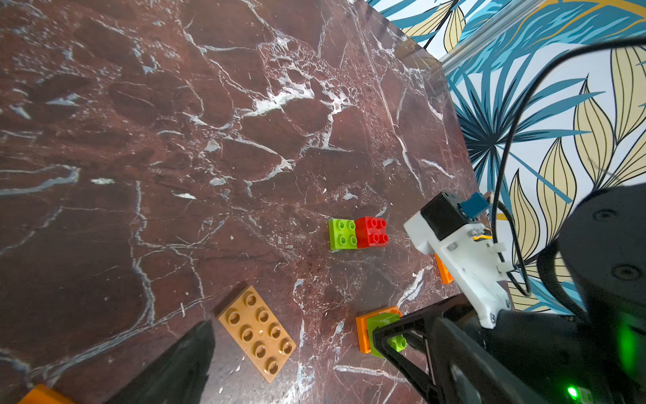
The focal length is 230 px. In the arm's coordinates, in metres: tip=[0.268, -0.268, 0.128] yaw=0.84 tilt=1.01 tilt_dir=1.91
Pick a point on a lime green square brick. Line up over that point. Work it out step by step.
Lime green square brick: at (342, 228)
Where the gripper would land: (238, 314)
Offset right in the image ~ 0.104 m
Offset up in the image ~ 0.079 m
Image right, in the arm's axes = (cos(yaw), sin(yaw)) = (cos(0.84), sin(0.84)) = (0.667, 0.745)
Image up, in the arm's axes = (-sin(yaw), cos(yaw)) = (-0.745, 0.667)
Move = offset right * image right + offset up * image up = 0.104 * (0.667, 0.745) + 0.079 * (-0.745, 0.667) = (0.011, 0.130) m
Goal = tip + move = (0.268, -0.268) + (0.011, 0.130) = (0.279, -0.138) m
Distance to move = sqrt(0.011**2 + 0.130**2) = 0.130 m
Lined up before the move (within 0.02 m)? 0.130 >= 0.02, so no
